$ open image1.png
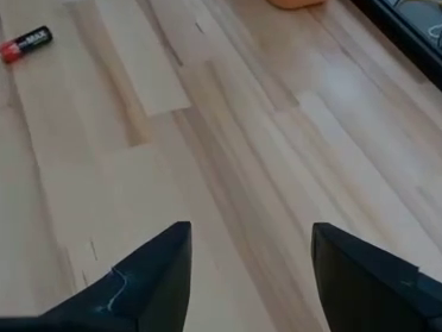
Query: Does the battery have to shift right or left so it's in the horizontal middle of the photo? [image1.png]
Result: right
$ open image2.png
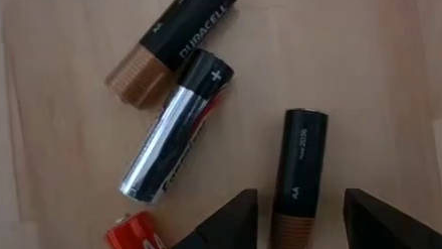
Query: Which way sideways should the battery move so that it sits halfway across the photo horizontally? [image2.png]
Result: left
